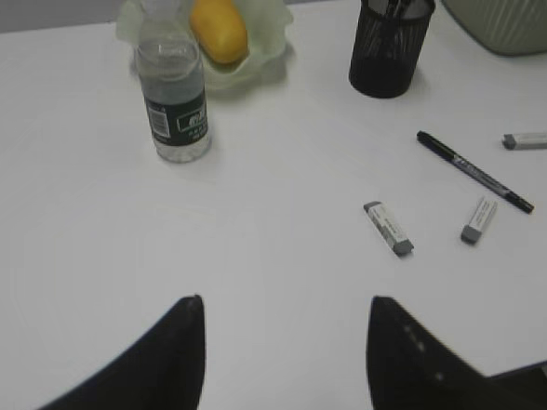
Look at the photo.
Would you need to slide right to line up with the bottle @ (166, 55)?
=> No.
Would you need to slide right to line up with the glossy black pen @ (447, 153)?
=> Yes.
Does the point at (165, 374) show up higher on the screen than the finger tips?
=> No.
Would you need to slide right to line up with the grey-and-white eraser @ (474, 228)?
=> Yes.
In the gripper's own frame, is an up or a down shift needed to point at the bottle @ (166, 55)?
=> up
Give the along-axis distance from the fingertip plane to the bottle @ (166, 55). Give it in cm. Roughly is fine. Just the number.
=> 31
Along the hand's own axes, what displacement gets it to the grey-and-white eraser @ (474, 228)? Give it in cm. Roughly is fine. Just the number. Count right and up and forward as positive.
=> 18, -10, 29
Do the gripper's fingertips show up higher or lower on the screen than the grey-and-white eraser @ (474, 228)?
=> Lower.
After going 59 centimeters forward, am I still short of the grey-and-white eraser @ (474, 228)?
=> No.
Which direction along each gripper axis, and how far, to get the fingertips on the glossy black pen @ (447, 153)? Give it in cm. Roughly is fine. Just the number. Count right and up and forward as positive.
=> 18, -5, 38
